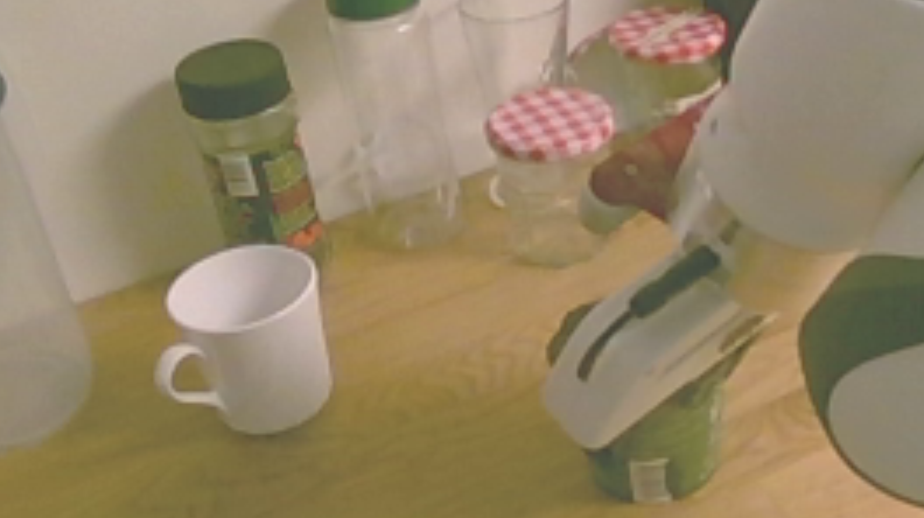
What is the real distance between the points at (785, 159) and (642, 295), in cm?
8.2
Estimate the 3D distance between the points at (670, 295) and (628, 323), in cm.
2.2
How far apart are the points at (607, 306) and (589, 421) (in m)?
0.055
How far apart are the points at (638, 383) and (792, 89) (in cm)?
14.4
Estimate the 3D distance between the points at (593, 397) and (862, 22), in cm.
20.1
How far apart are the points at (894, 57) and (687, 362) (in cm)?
19.2
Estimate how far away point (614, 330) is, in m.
0.537
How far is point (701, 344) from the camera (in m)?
0.599
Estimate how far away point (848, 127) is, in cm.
47.8
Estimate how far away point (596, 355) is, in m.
0.545
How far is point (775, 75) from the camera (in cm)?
48.5
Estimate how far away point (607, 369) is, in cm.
55.9
